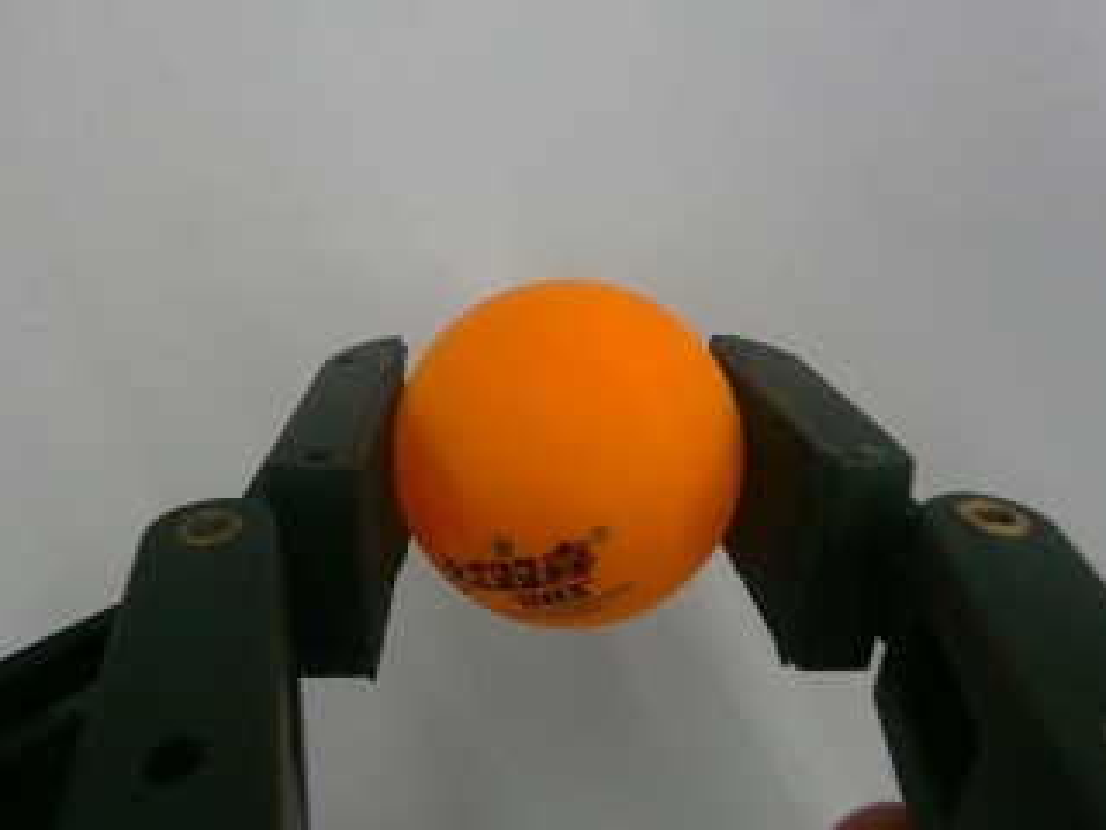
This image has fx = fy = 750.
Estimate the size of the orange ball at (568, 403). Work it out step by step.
True size ≈ 4.2 cm
Opposite edges: (568, 281), (568, 627)
Size in the image = 627 − 281 = 346 px
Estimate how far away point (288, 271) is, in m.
0.164
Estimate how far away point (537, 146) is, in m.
0.162
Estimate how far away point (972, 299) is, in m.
0.151
